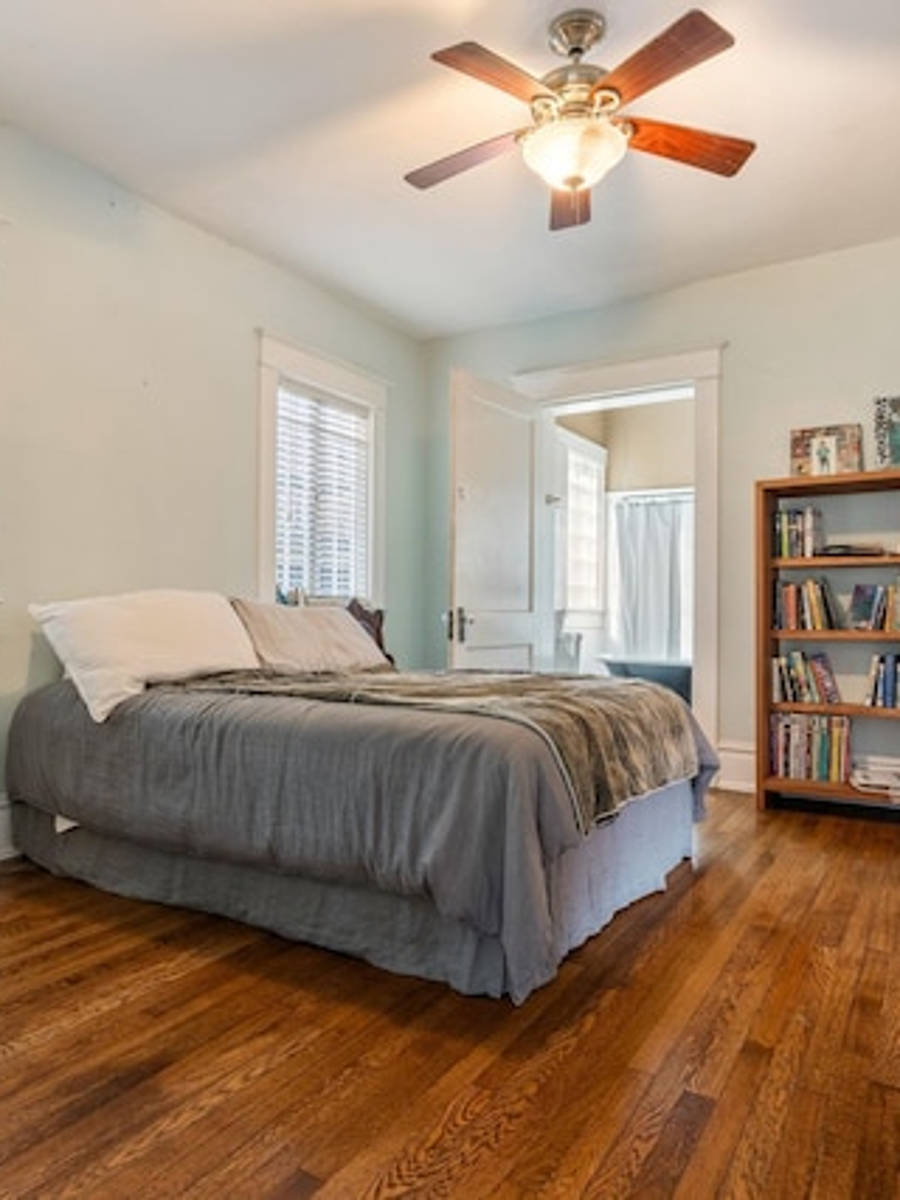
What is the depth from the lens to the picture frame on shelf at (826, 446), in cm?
396.9
